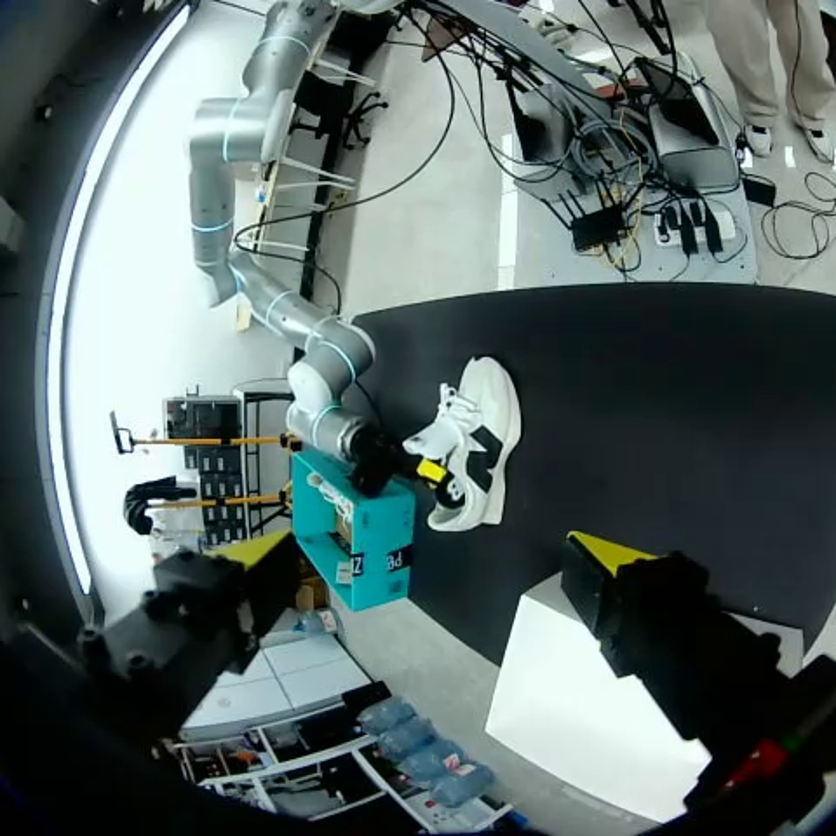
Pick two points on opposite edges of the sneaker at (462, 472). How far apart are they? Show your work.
True size ≈ 25.1 cm
Edges: (462, 375), (462, 530)
Size in the image = 530 - 375 = 155 px
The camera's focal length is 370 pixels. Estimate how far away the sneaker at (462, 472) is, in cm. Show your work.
Depth = focal length * true size / size in the image = 370 * 25.1 / 155 = 59.9 cm
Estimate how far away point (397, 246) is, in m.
2.241
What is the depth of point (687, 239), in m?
0.778
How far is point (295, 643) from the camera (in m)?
2.876
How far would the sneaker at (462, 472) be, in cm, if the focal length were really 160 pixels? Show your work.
Depth = focal length * true size / size in the image = 160 * 25.1 / 155 = 25.9 cm
